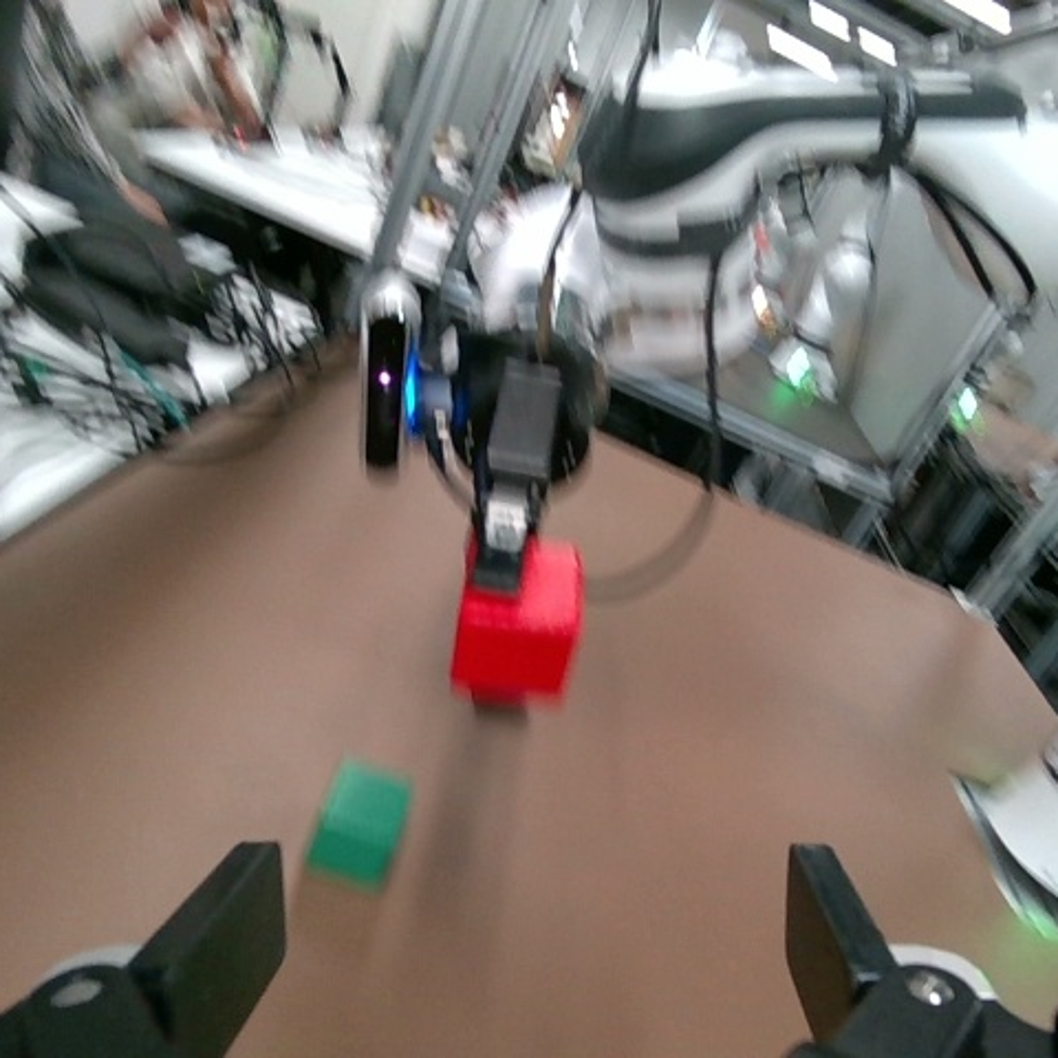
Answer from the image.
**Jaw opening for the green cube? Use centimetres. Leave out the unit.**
4.9

